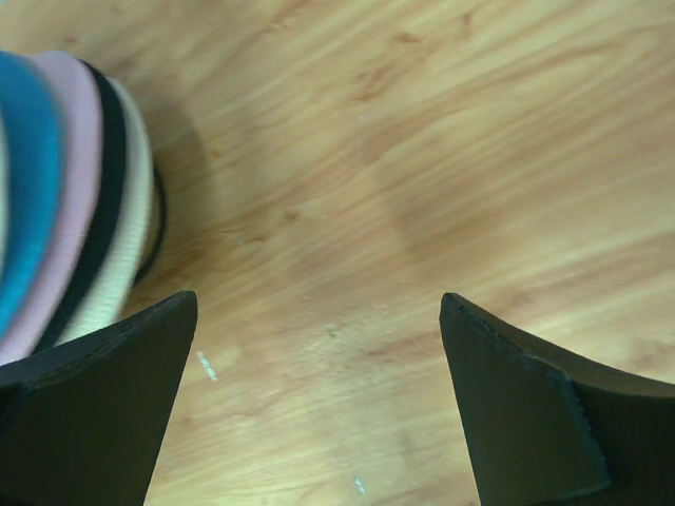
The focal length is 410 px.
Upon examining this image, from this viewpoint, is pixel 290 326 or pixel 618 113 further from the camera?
pixel 290 326

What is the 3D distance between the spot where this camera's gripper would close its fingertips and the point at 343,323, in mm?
137

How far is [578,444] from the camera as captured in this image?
2.64 inches

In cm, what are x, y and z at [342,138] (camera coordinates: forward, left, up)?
(28.4, -0.5, 7.7)

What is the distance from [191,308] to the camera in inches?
5.83

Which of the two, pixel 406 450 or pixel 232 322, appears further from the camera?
pixel 232 322

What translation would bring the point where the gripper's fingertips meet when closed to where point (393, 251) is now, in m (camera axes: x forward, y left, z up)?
(0.122, -0.046, 0.019)

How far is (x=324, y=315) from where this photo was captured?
28.7 cm

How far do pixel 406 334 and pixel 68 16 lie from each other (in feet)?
1.36

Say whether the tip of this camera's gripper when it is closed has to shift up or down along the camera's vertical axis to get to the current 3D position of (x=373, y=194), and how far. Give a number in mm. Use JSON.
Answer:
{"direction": "up", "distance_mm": 57}

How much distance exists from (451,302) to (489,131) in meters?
0.16

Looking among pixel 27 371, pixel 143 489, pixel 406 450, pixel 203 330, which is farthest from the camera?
pixel 203 330

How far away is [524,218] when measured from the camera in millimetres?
245

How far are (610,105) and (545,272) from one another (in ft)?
0.33

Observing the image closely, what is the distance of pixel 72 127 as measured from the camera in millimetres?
214

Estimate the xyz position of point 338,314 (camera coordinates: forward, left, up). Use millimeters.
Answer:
(284, -2, -45)

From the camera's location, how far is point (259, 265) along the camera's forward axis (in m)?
0.30

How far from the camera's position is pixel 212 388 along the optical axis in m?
0.32

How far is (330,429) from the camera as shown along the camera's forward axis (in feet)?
0.93

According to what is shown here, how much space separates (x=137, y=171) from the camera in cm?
23.3

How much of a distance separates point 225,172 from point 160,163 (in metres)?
0.06

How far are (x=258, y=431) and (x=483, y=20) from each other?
0.32 metres

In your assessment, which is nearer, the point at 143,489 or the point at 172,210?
the point at 143,489

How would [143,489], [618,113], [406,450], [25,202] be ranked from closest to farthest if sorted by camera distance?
[143,489] → [25,202] → [618,113] → [406,450]

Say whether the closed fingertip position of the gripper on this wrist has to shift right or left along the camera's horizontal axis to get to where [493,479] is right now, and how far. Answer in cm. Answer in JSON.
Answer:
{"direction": "right", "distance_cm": 4.6}

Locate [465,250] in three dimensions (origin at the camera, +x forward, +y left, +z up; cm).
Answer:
(25.6, -8.2, 0.0)

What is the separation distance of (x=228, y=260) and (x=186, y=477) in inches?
6.99
